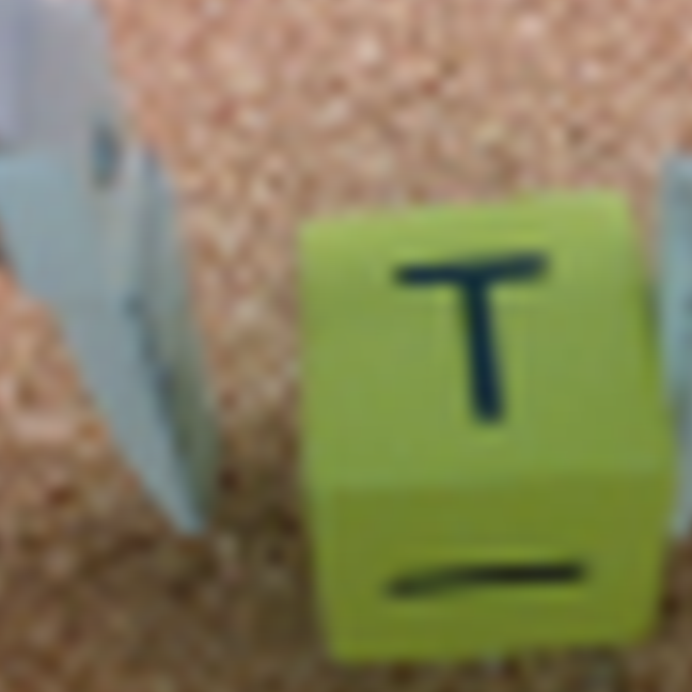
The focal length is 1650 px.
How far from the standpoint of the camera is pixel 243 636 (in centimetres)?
17.7

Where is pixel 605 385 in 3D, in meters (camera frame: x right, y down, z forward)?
(0.026, 0.004, 0.166)

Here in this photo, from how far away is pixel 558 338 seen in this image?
0.553 feet

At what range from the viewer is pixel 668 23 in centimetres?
23.4

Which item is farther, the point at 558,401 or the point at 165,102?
the point at 165,102

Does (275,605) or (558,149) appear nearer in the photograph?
(275,605)

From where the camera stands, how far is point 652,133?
8.69 inches

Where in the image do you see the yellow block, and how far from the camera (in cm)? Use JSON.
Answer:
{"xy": [479, 432], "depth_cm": 16.5}

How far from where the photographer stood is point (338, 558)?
0.570ft

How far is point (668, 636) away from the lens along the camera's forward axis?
0.173 metres

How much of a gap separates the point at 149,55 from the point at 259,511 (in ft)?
0.259

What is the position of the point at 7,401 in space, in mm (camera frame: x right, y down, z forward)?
(-40, 7, 200)

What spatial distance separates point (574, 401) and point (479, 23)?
8.7 centimetres

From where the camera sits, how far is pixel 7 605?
182mm

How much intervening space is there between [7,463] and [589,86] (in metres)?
0.094

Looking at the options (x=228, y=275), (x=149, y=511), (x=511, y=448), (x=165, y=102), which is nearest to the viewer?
(x=511, y=448)

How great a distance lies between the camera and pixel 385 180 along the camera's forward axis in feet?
0.715

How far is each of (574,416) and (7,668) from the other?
6.6 cm
